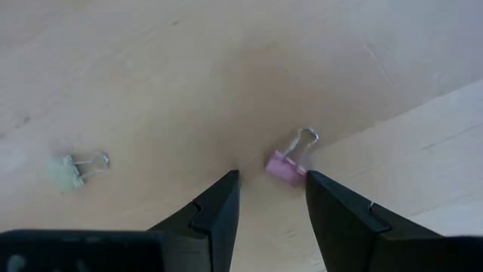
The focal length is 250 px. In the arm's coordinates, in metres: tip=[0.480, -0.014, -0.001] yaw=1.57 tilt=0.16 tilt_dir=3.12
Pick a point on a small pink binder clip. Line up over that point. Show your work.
Small pink binder clip: at (287, 160)
Going straight down, the gripper lands at: (265, 179)
Error right in the image ≈ 0.009 m
Error up in the image ≈ 0.009 m
Image right, in the arm's axes = (cos(yaw), sin(yaw)) = (cos(1.57), sin(1.57)) = (0.001, 1.000)
Image up, in the arm's axes = (-sin(yaw), cos(yaw)) = (-1.000, 0.001)
Move = error right × image right + error up × image up = 0.009 × (0.001, 1.000) + 0.009 × (-1.000, 0.001) = (-0.009, 0.009) m
New position = tip + move = (0.480, -0.014) + (-0.009, 0.009) = (0.471, -0.005) m
Length of the move = √((-0.009)² + 0.009²) = 0.013 m
Already lined up (within 0.02 m)? 0.013 < 0.02, so yes
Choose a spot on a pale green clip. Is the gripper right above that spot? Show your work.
Pale green clip: at (75, 169)
Going straight down, the gripper lands at: (265, 179)
Error right in the image ≈ -0.088 m
Error up in the image ≈ 0.005 m
Image right, in the arm's axes = (cos(yaw), sin(yaw)) = (cos(1.57), sin(1.57)) = (0.001, 1.000)
Image up, in the arm's axes = (-sin(yaw), cos(yaw)) = (-1.000, 0.001)
Move = error right × image right + error up × image up = -0.088 × (0.001, 1.000) + 0.005 × (-1.000, 0.001) = (-0.005, -0.088) m
New position = tip + move = (0.480, -0.014) + (-0.005, -0.088) = (0.475, -0.102) m
Length of the move = √((-0.005)² + (-0.088)²) = 0.088 m
Lined up (within 0.02 m)? 0.088 ≥ 0.02, so no
